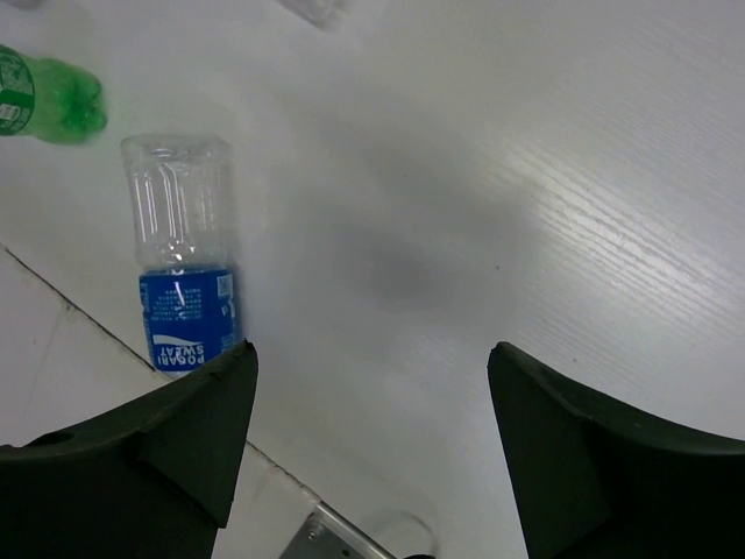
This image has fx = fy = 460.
When the blue-labelled bottle at column 177, row 174 is spotted after the green bottle at column 50, row 98 during a straight side-to-side glance across the photo, toward which side, right or left, is the glance moving?
Answer: right
Would a person facing the camera see the green bottle at column 50, row 98 to the right of the blue-labelled bottle at column 177, row 174?
Answer: yes
